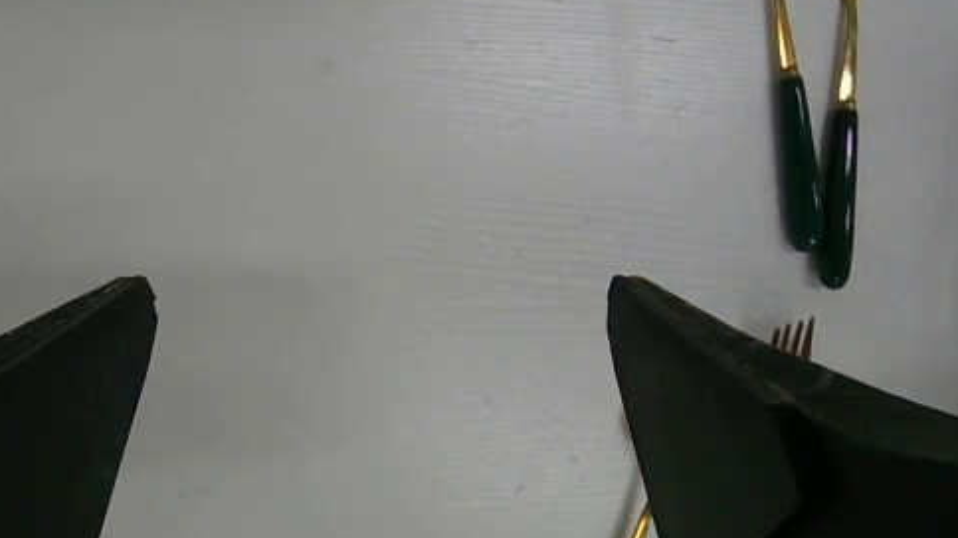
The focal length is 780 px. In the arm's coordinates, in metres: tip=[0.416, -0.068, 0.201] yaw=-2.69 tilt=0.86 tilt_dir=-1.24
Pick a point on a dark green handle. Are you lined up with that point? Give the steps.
Dark green handle: at (842, 143)
Spot straight below the gripper: (333, 231)
Gap right in the image ≈ 0.233 m
Gap up in the image ≈ 0.037 m
Image right, in the arm's axes = (cos(yaw), sin(yaw)) = (cos(-2.69), sin(-2.69)) = (-0.900, -0.436)
Image up, in the arm's axes = (-sin(yaw), cos(yaw)) = (0.436, -0.900)
Move = gap right × image right + gap up × image up = 0.233 × (-0.900, -0.436) + 0.037 × (0.436, -0.900) = (-0.194, -0.135) m
Target = tip + move = (0.416, -0.068) + (-0.194, -0.135) = (0.222, -0.203) m
Distance to move = √((-0.194)² + (-0.135)²) = 0.236 m
Lined up (within 0.02 m)? 0.236 ≥ 0.02, so no
